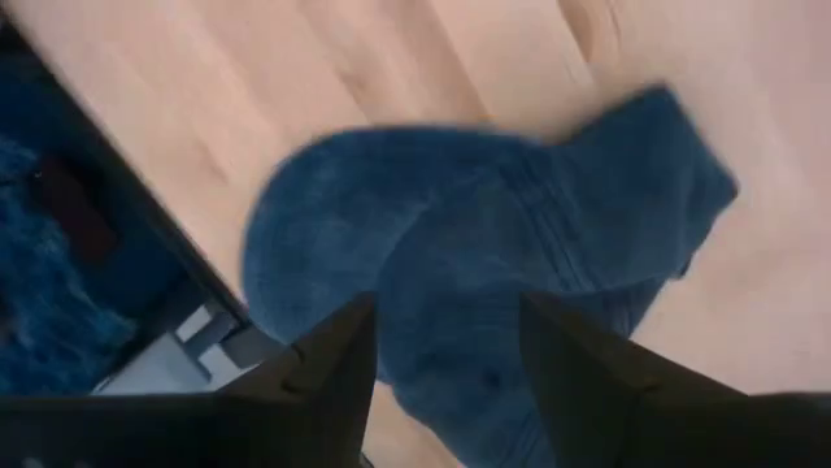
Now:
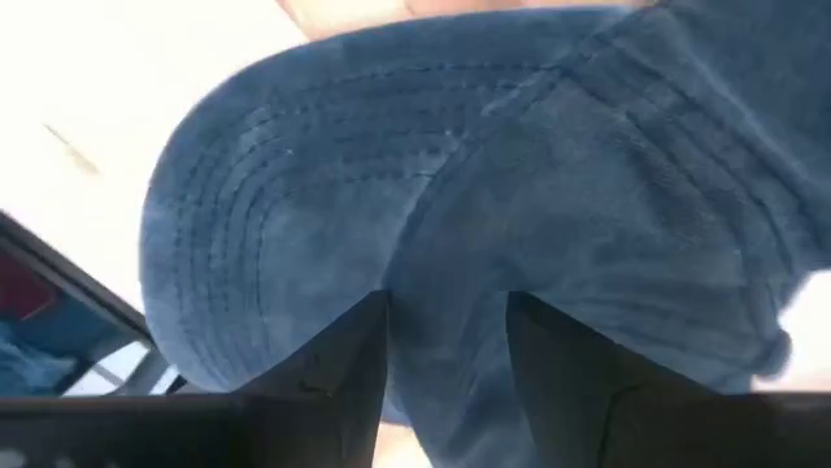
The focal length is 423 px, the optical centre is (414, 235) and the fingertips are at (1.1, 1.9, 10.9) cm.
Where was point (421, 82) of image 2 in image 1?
[422, 162]
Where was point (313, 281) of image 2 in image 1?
[343, 263]
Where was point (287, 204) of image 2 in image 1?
[336, 215]
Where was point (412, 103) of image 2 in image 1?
[415, 172]
